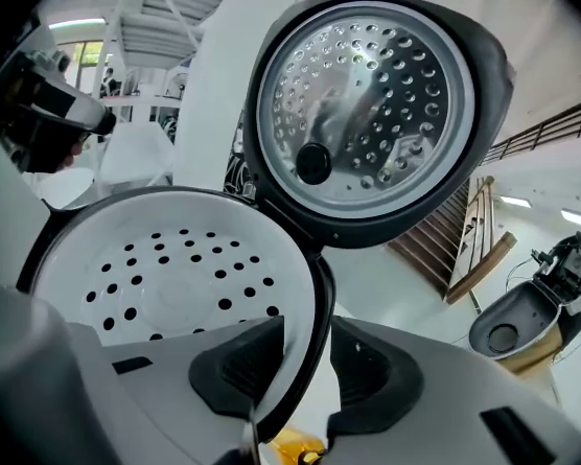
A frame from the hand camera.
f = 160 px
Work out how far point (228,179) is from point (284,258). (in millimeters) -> approx. 1475 millimeters
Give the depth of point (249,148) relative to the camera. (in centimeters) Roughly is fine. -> approx. 21 centimeters
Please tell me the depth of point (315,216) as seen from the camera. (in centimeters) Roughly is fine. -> approx. 18 centimeters
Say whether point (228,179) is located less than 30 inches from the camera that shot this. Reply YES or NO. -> NO
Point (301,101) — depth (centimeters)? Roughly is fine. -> approx. 15 centimeters
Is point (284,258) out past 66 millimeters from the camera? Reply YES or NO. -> YES
